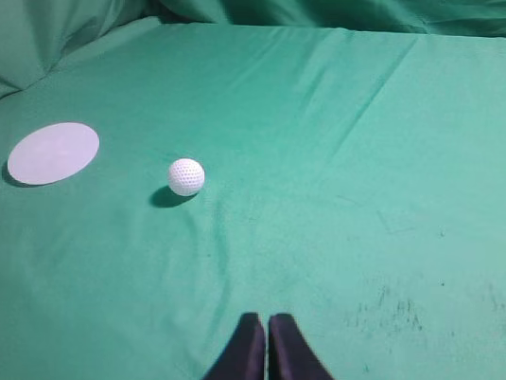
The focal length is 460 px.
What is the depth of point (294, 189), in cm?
49.0
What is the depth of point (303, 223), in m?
0.450
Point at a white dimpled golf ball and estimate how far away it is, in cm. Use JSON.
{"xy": [186, 173], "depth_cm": 49.2}
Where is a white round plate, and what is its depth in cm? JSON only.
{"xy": [52, 153], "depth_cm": 64.8}
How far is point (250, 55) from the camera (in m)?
0.757
